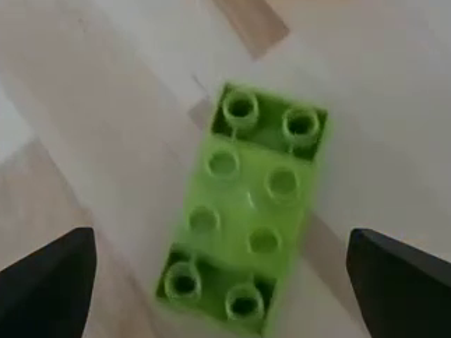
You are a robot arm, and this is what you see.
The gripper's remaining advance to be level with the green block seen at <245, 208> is 1.4 cm.
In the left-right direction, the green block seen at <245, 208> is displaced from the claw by 0.6 cm right.
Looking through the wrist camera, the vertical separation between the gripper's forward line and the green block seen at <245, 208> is 0.5 cm up.
